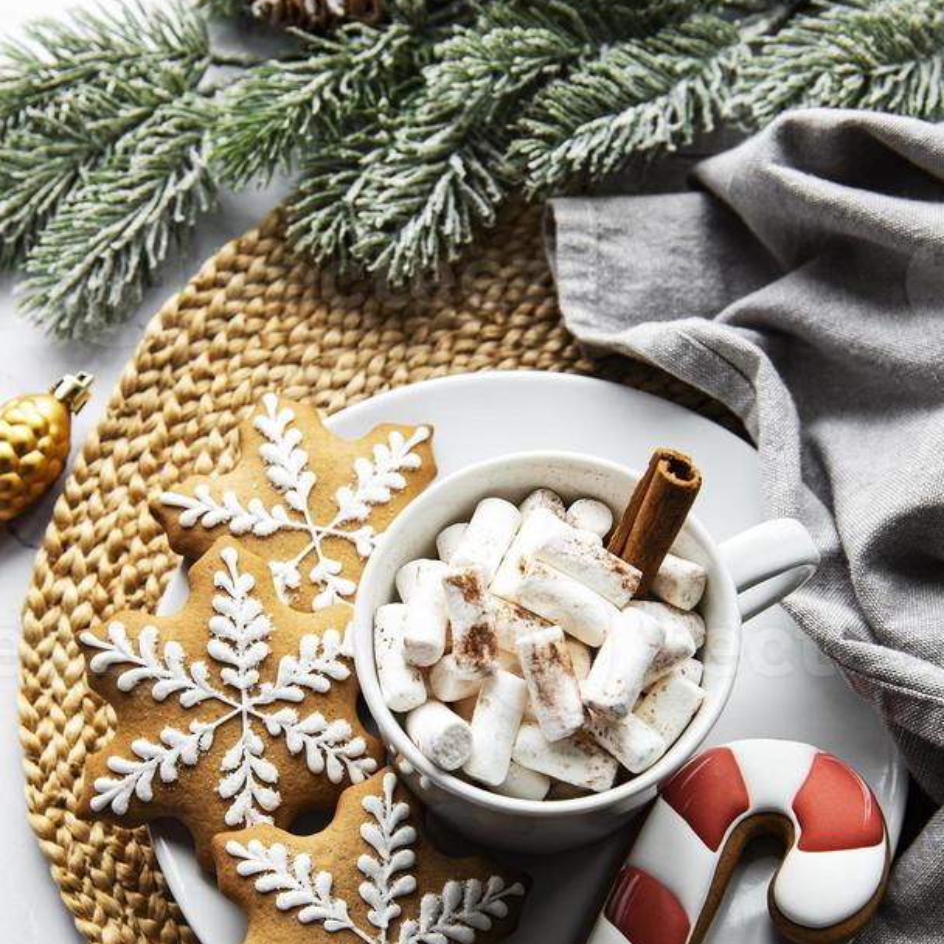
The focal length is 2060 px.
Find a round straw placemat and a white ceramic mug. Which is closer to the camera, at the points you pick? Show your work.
Round straw placemat: at (121, 887), depth ~ 57.7 cm
White ceramic mug: at (721, 609), depth ~ 50.4 cm
Compare the depths: 50.4 < 57.7
Answer: white ceramic mug
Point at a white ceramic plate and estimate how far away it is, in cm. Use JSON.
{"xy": [756, 707], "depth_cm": 56.7}
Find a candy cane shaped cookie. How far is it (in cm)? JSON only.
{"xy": [691, 898], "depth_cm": 53.5}
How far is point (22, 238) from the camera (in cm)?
63.9
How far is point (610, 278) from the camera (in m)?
0.604
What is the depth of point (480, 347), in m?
0.614
